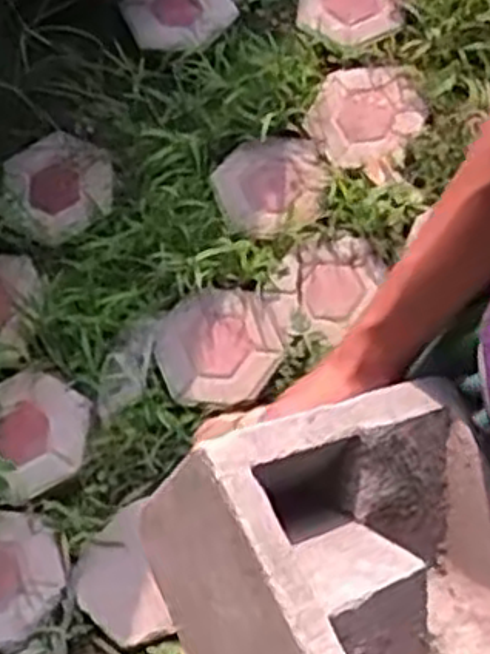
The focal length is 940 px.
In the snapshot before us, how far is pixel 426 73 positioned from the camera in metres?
1.61

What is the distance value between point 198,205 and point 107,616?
0.65 meters

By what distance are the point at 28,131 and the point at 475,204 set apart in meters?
1.21

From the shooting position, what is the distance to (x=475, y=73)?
159.0 centimetres

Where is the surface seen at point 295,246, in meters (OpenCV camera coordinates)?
(0.084, -0.136, 1.571)

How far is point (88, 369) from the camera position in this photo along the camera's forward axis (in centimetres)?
154.3

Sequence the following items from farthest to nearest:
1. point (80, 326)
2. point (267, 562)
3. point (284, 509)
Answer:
1. point (80, 326)
2. point (284, 509)
3. point (267, 562)

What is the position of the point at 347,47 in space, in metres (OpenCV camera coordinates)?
(0.185, -0.506, 1.668)

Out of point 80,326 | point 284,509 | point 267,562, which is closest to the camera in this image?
point 267,562

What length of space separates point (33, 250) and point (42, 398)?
245 millimetres

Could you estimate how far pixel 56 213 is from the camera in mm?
1674

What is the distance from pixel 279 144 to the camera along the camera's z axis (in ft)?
5.34

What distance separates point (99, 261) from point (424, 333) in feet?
3.57

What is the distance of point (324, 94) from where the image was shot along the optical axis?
1.65m

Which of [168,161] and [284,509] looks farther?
[168,161]

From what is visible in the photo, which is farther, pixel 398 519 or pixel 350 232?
pixel 350 232

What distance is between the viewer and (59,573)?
145.2 centimetres

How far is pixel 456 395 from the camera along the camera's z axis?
0.57 m

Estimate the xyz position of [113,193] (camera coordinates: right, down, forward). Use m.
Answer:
(-0.221, -0.226, 1.596)

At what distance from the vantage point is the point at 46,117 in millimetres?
1606

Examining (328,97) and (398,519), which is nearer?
(398,519)

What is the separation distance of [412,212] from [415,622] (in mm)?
1127

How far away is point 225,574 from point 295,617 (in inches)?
1.93
